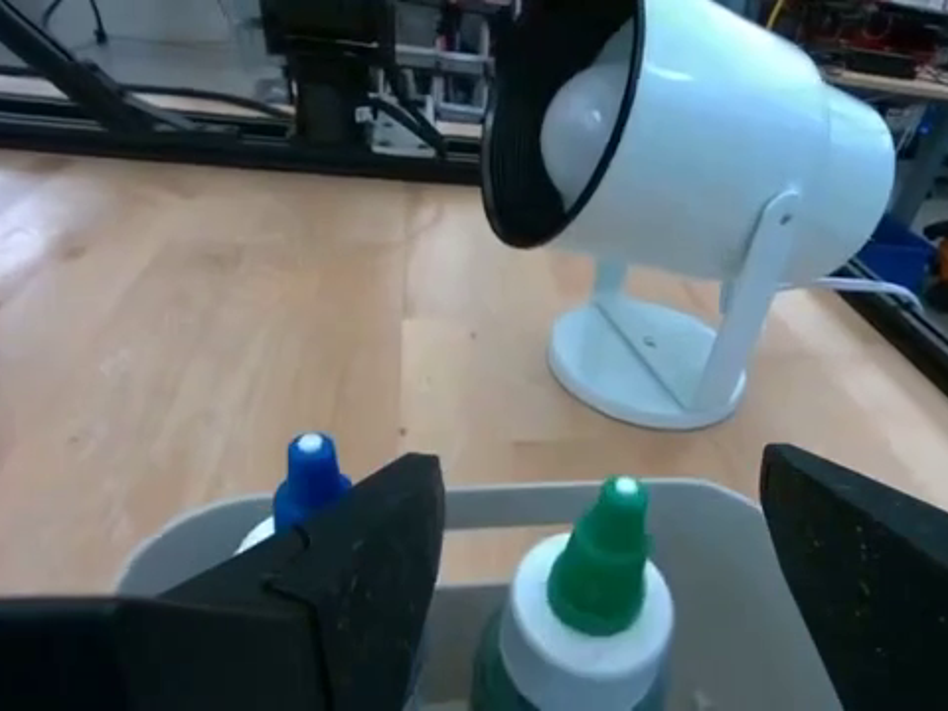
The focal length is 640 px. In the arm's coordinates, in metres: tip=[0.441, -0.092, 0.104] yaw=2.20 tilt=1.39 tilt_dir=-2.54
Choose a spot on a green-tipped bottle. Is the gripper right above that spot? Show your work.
Green-tipped bottle: at (595, 581)
Where the gripper would land: below the picture
Gap right in the picture ≈ -0.003 m
Gap up in the picture ≈ -0.021 m (as if seen from straight overhead; perspective puts the point's pixel above the landing spot)
Picture right, in the arm's axes = (cos(yaw), sin(yaw)) = (cos(2.20), sin(2.20)) = (-0.589, 0.808)
Picture up, in the arm's axes = (-sin(yaw), cos(yaw)) = (-0.808, -0.589)
Move = gap right * picture right + gap up * picture up = -0.003 * (-0.589, 0.808) + (-0.021) * (-0.808, -0.589) = (0.019, 0.010) m
Goal = tip + move = (0.441, -0.092) + (0.019, 0.010) = (0.460, -0.082) m
Length of the move = sqrt(0.019^2 + 0.010^2) = 0.021 m
Lined up (within 0.02 m)? 0.021 >= 0.02, so no
